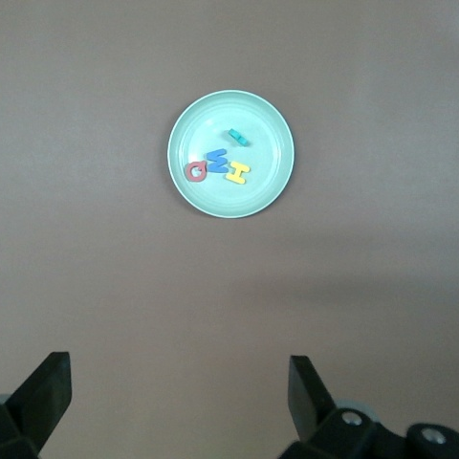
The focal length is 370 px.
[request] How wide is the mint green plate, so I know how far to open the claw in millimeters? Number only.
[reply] 199
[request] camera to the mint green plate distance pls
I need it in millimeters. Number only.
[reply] 602
